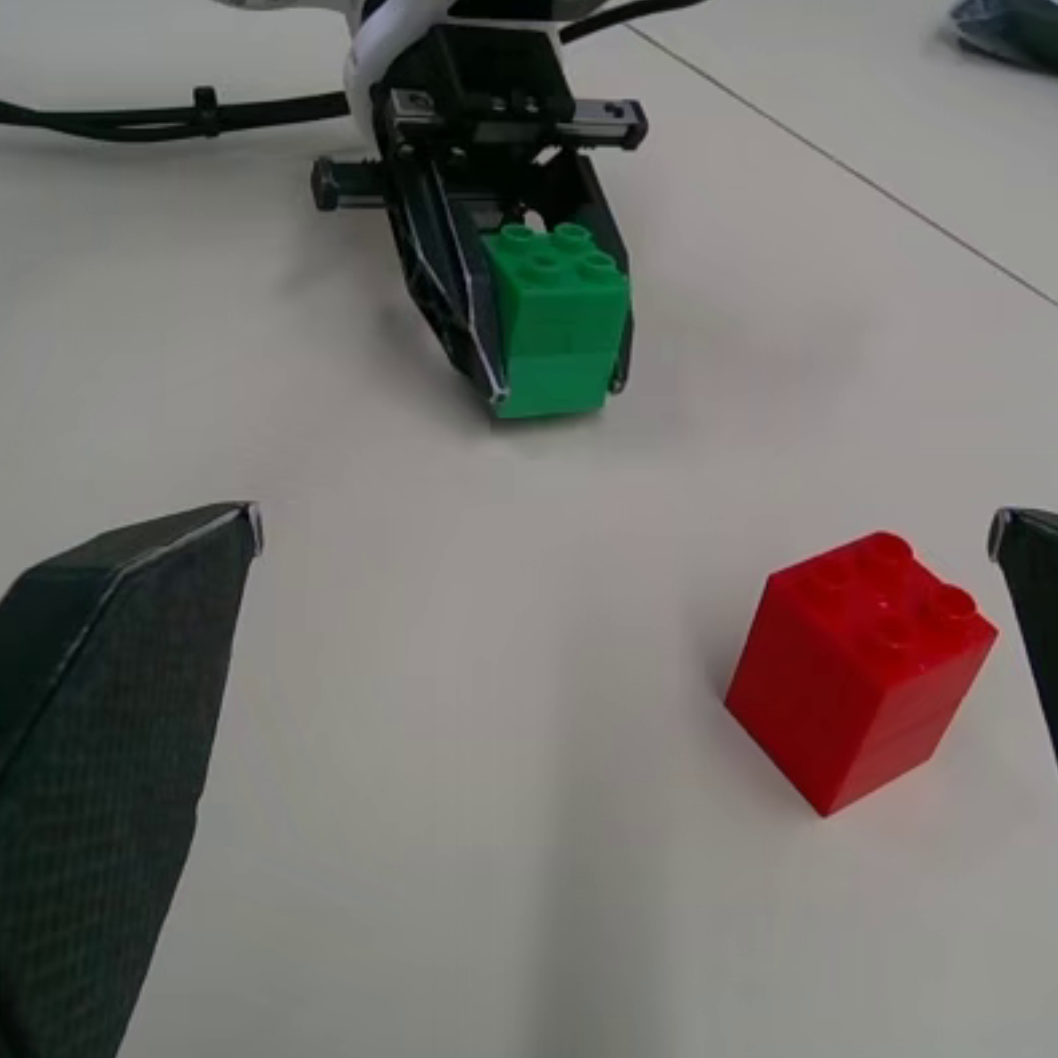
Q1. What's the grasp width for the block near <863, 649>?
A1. 4.6 centimetres.

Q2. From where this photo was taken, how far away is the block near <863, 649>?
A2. 18.0 centimetres.

